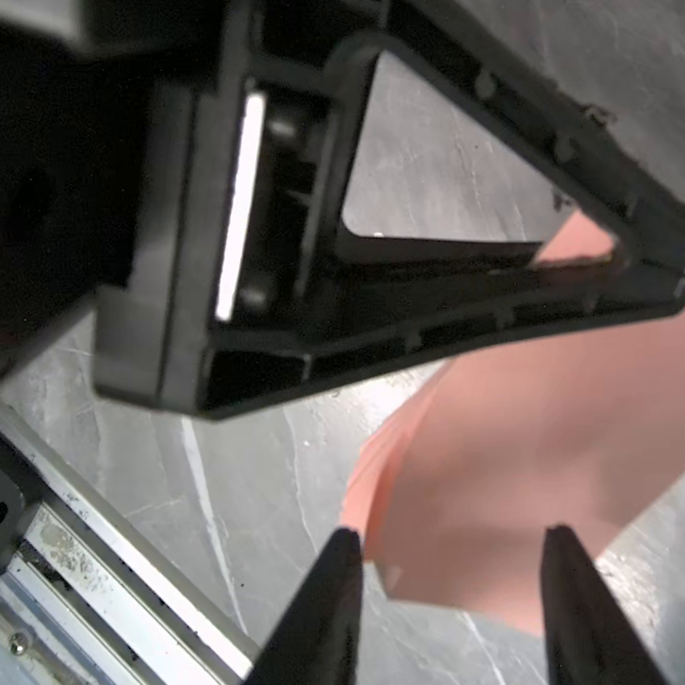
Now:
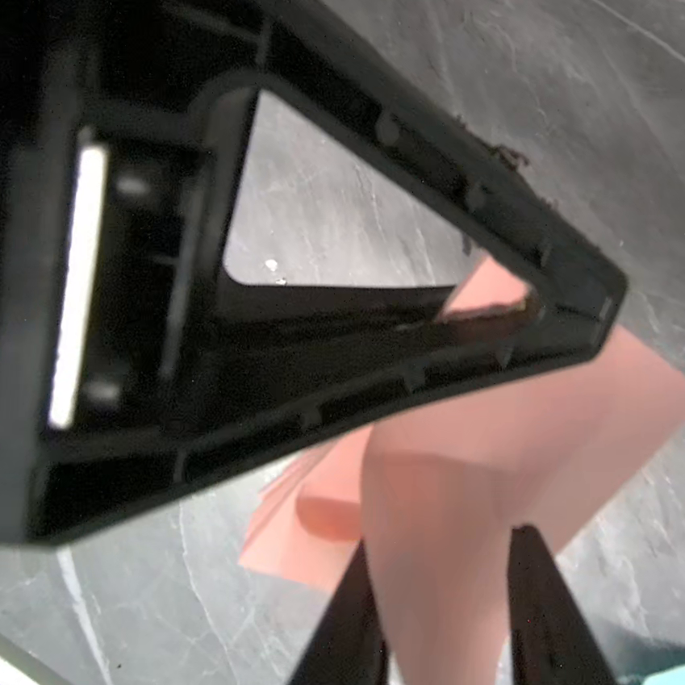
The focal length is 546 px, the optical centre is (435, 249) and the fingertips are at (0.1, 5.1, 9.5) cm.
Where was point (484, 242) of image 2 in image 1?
[573, 194]
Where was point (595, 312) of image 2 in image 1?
[681, 267]
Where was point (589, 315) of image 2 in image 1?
[674, 269]
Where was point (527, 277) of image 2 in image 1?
[613, 230]
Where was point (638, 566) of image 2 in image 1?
out of view
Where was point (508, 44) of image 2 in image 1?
[611, 22]
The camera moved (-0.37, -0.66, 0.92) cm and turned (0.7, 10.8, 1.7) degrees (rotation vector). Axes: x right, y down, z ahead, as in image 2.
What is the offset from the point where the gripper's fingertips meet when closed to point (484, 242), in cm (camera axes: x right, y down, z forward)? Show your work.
Same point in image 1: (573, 194)
Lens distortion: small, but non-square pixels can throw off triangulation
Depth by eye: about 7.6 cm
Right of the camera = (x - centre x) * depth / focal length = (484 - 435) * 7.6 / 546 = 0.7 cm
Down from the camera = (y - centre y) * depth / focal length = (242 - 249) * 7.6 / 546 = -0.1 cm
Offset = (right, down, depth) - fingertips = (0.7, -0.1, 7.6) - (0.1, 5.1, 9.5) = (0.6, -5.2, -1.9) cm
Would the fingertips close on that exact spot? no
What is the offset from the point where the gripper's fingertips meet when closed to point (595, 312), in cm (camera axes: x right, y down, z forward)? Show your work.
Same point in image 1: (681, 267)
Lens distortion: small
With the camera's turn undone = (681, 267) rotated by (-0.7, -10.8, -1.7) degrees = (566, 267)
Shift in y = 267 - 312 = -45 px
Pixels from centre = 267 - 249 = 18 px
Depth = (focal length * move down - pixels from centre * move ahead) / shift = (546 * (-0.66) - 18 * 0.92) / (-45) = (-360.36 - 16.56) / (-45) = -376.92 / (-45) = 8.4 cm
Right of the camera = (x - centre x) * depth / focal length = (595 - 435) * 8.4 / 546 = 2.5 cm
Down from the camera = (y - centre y) * depth / focal length = (312 - 249) * 8.4 / 546 = 1.0 cm
Offset = (right, down, depth) - fingertips = (2.5, 1.0, 8.4) - (0.1, 5.1, 9.5) = (2.4, -4.1, -1.1) cm
Would the fingertips close on that exact spot? no
